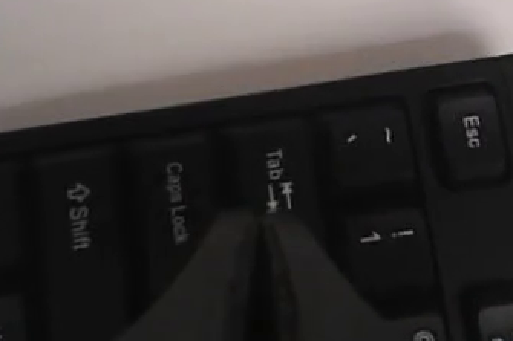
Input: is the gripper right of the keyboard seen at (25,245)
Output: yes
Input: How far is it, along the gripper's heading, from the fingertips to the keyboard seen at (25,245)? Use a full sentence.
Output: Depth-wise, along the approach, the keyboard seen at (25,245) lies in front of the fingers by 25 millimeters.
